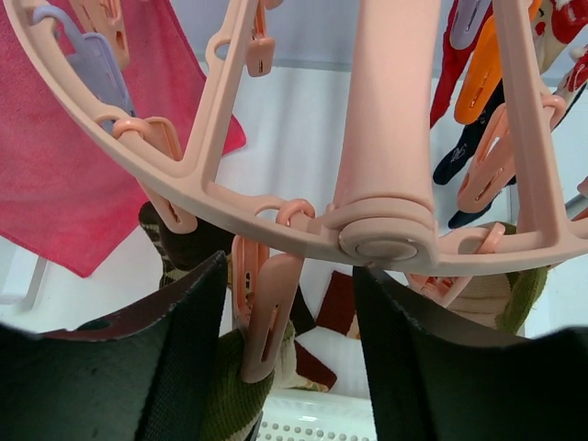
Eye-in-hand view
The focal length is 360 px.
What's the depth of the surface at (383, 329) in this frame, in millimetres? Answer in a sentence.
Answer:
The distance between the lens and the surface at (383, 329) is 98 millimetres.
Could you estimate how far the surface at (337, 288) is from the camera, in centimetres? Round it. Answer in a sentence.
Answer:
The surface at (337, 288) is at a depth of 44 centimetres.
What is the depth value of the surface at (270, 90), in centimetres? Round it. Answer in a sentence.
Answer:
From where the picture was taken, the surface at (270, 90) is about 57 centimetres away.
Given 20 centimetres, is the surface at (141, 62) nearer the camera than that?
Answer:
No.
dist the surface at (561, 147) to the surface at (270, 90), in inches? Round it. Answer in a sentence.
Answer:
distance from the surface at (561, 147) to the surface at (270, 90) is roughly 18 inches
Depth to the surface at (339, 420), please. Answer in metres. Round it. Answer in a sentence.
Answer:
From where the picture was taken, the surface at (339, 420) is about 0.38 metres away.
